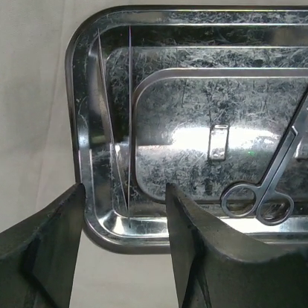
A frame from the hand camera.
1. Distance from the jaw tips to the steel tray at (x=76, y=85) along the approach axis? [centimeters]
Around 5.6 cm to go.
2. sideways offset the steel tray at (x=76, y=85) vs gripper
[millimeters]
Estimate: 30 mm to the left.
